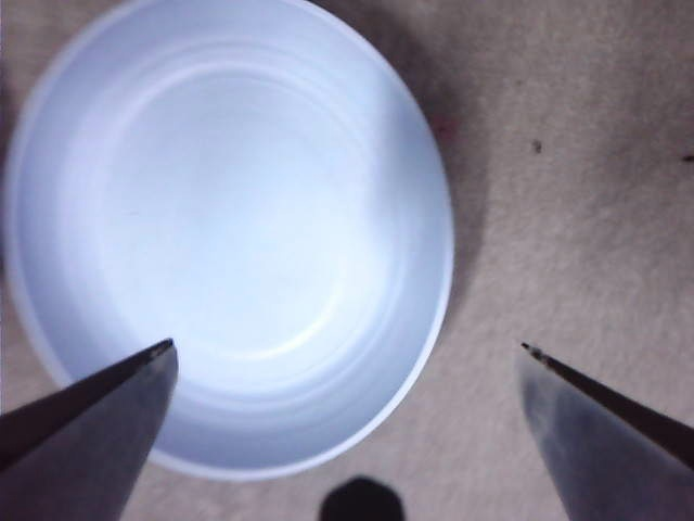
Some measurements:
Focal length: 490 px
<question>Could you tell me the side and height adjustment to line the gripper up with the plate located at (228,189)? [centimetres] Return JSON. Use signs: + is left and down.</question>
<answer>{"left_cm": 5.9, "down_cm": -2.1}</answer>
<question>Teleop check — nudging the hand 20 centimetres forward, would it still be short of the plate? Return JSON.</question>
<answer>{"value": false}</answer>
